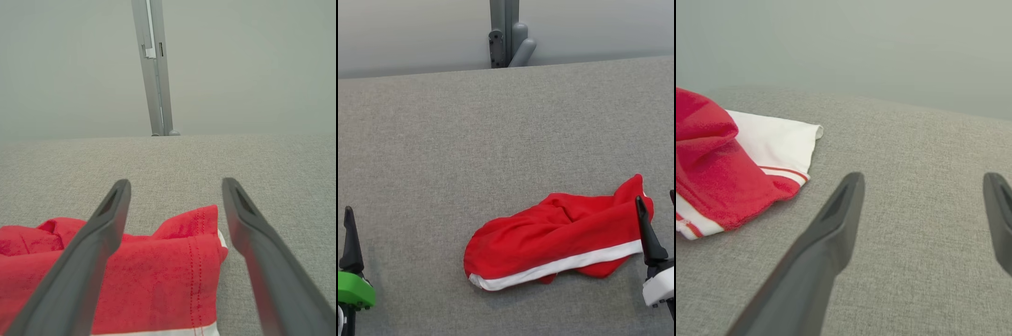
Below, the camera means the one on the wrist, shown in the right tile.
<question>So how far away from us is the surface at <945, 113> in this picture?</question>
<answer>approximately 0.374 m</answer>
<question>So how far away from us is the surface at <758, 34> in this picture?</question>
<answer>approximately 0.729 m</answer>
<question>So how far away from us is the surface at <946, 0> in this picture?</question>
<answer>approximately 0.554 m</answer>
